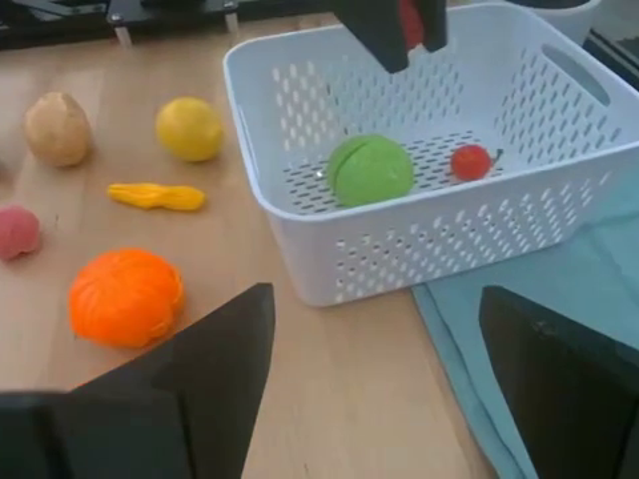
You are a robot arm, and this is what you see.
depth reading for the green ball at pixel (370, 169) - 9.8 in
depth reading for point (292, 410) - 8.1 in
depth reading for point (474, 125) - 12.7 in
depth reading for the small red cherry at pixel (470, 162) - 10.9 in
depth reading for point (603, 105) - 8.9 in
